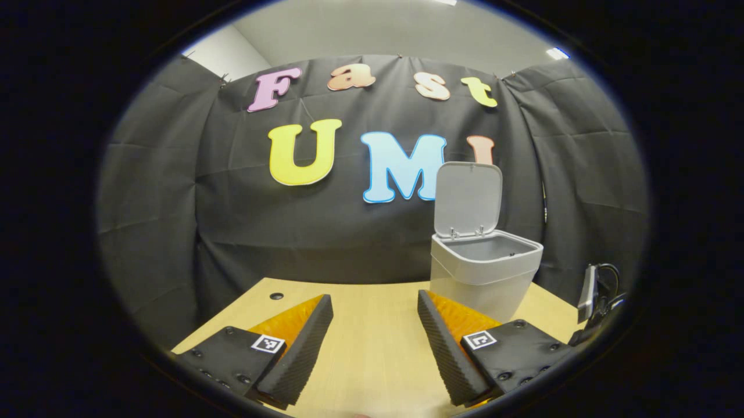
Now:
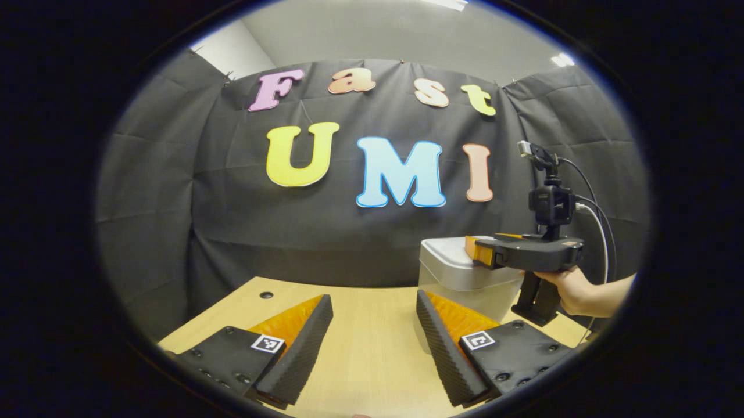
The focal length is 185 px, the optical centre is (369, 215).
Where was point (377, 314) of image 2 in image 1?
[390, 311]
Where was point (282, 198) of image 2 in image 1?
[287, 197]
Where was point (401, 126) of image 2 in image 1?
[403, 120]
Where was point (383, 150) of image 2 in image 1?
[387, 145]
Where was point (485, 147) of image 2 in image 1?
[488, 139]
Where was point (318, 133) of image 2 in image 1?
[321, 131]
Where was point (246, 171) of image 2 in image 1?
[249, 172]
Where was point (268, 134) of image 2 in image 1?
[270, 134]
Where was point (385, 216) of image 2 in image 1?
[392, 211]
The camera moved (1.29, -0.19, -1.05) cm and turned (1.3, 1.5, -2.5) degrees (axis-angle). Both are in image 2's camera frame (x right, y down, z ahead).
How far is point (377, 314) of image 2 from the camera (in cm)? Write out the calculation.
In image 1: (390, 311)
Lens distortion: too large to triangulate
Depth by eye ~ 59.2 cm
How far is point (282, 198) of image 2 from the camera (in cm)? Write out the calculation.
In image 1: (287, 197)
Lens distortion: too large to triangulate
Depth by eye ~ 82.3 cm
